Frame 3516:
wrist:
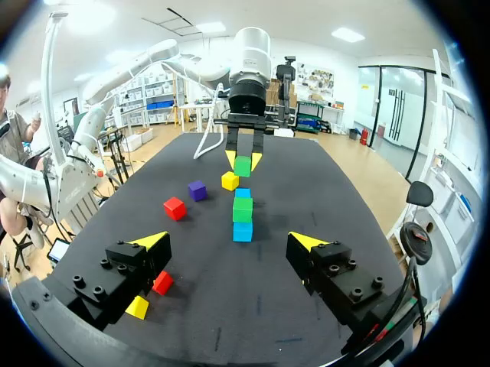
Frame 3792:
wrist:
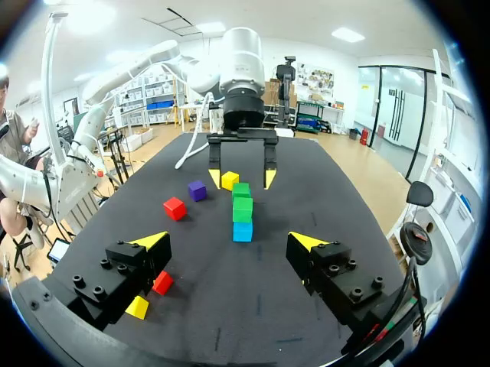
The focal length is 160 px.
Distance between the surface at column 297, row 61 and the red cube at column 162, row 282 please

About 482.9 cm apart.

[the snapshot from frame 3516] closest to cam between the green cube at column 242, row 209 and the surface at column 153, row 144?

The green cube at column 242, row 209, I think.

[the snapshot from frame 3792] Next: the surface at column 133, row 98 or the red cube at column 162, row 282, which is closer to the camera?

Looks like the red cube at column 162, row 282.

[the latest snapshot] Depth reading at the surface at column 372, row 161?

The camera is 237.0 cm from the surface at column 372, row 161.

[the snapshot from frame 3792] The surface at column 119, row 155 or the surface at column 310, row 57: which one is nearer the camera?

I'd say the surface at column 119, row 155.

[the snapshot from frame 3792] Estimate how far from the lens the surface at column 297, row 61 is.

Close to 324.1 cm.

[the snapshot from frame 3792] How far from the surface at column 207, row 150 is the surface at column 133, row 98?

It's about 512.3 cm.

